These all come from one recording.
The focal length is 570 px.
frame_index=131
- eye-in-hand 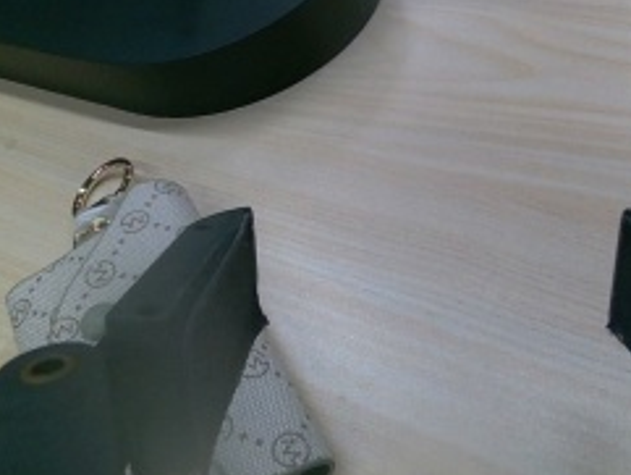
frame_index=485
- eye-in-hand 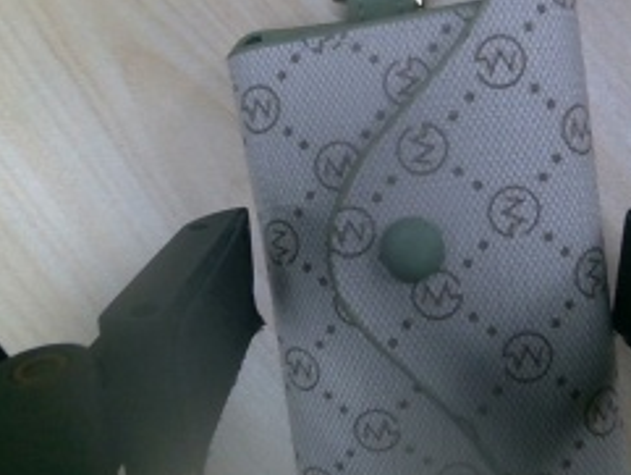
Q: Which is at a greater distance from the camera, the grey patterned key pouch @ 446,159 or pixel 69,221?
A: pixel 69,221
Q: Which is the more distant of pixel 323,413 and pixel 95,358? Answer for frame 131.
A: pixel 323,413
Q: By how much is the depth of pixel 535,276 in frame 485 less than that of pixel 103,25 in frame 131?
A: 8in
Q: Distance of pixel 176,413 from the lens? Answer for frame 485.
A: about 3in
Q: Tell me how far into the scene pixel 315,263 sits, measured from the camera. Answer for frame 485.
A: about 4in
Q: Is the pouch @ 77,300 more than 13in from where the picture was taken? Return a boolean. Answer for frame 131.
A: false
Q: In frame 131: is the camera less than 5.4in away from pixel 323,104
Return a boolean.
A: false
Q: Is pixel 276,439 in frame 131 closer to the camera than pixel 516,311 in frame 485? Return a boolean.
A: false
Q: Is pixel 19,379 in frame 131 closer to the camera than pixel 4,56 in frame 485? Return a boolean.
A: true
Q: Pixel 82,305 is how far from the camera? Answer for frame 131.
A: about 7in
